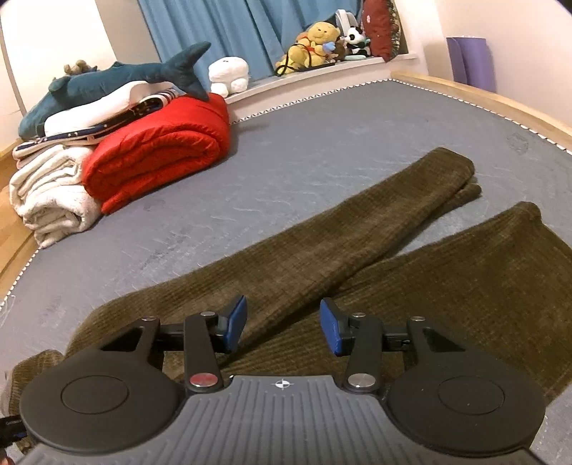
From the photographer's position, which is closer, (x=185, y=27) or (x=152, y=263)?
(x=152, y=263)

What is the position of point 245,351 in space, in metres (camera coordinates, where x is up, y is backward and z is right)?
(-0.117, -0.254, -0.039)

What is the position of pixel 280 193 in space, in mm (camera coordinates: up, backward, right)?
(90, -534, -5)

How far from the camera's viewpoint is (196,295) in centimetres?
32.6

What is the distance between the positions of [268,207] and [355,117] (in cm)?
50.9

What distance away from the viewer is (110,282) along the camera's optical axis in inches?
19.71

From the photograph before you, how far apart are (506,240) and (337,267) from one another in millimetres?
219

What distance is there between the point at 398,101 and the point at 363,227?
75.1cm

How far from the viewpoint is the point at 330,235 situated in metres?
0.35

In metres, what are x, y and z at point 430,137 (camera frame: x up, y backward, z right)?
(0.237, -0.527, 0.348)

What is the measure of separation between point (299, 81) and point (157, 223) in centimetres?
100.2

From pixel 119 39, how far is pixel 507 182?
181.5 cm

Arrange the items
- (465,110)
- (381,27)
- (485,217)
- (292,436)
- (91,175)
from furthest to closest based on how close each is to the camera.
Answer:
(381,27) > (91,175) > (465,110) > (485,217) > (292,436)

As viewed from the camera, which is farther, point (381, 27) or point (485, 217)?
point (381, 27)

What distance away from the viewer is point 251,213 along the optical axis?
51.3 cm

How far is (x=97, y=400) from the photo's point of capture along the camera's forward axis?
0.04m

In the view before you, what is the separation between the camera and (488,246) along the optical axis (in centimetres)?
24.8

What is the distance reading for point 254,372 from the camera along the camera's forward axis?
233 mm

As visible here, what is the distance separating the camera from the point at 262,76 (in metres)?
1.68

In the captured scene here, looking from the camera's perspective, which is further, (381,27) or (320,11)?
(320,11)

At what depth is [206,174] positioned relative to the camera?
31.56 inches

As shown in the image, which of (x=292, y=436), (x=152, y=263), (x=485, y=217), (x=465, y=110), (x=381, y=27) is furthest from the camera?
(x=381, y=27)

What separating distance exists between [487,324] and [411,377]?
211 mm
